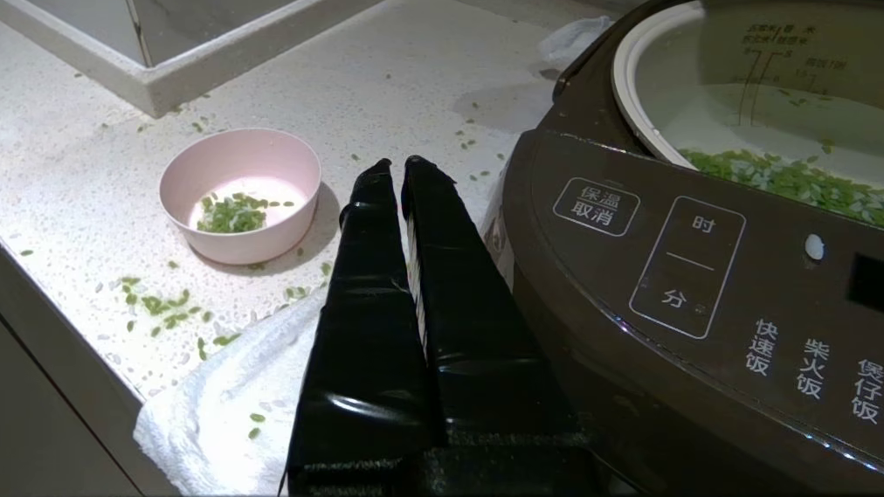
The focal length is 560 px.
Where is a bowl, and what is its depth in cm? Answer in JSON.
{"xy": [252, 161], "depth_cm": 46.0}
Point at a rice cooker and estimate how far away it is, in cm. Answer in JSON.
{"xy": [719, 303], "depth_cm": 14.7}
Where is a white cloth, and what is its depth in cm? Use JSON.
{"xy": [195, 425], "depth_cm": 31.4}
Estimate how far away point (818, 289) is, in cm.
14.6
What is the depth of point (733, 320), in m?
0.143
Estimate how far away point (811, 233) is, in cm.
15.7
